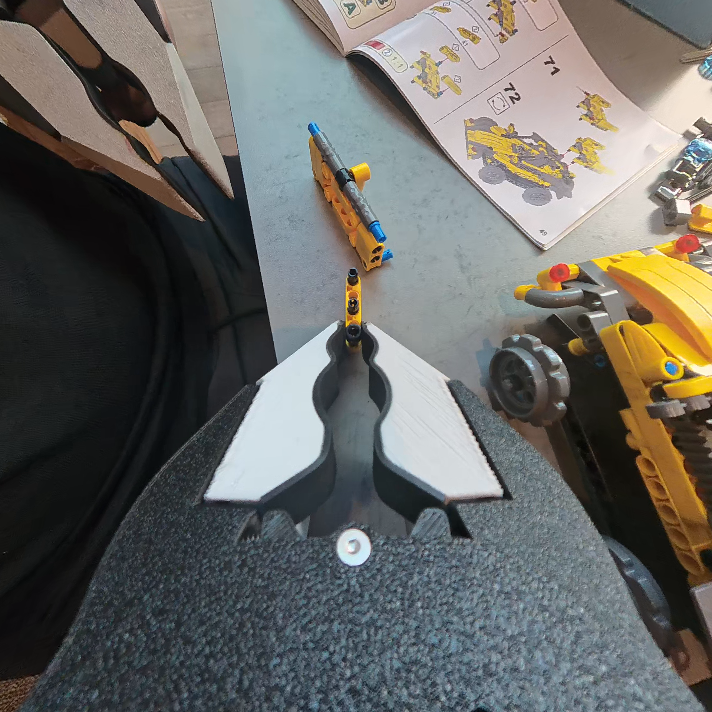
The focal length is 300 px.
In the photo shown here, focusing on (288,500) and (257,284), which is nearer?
(288,500)

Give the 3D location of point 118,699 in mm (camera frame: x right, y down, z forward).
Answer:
(-29, 42, 37)

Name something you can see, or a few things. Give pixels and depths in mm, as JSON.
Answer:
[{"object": "open instruction booklet", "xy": [501, 96], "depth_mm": 186}, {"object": "small yellow beam", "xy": [352, 296], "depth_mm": 152}, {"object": "grey table", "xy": [424, 270], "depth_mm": 164}, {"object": "large yellow vehicle model", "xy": [635, 346], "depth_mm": 104}]

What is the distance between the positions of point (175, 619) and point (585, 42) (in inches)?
13.98

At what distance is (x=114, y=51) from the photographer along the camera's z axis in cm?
13.2

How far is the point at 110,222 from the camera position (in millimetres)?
191

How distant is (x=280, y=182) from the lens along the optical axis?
174 mm

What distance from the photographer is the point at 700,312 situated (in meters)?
0.11

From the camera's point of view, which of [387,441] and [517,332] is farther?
[517,332]

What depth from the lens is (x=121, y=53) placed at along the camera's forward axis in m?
0.13

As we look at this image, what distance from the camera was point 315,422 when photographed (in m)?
0.08

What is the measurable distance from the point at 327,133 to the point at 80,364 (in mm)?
190

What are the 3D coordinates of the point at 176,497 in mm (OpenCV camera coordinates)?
(-38, 30, 63)

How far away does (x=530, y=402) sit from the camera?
12.4 centimetres

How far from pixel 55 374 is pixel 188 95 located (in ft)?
0.49

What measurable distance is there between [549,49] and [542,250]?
140 millimetres

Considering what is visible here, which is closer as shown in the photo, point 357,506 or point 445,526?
point 445,526

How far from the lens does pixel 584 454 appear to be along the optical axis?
0.13 meters
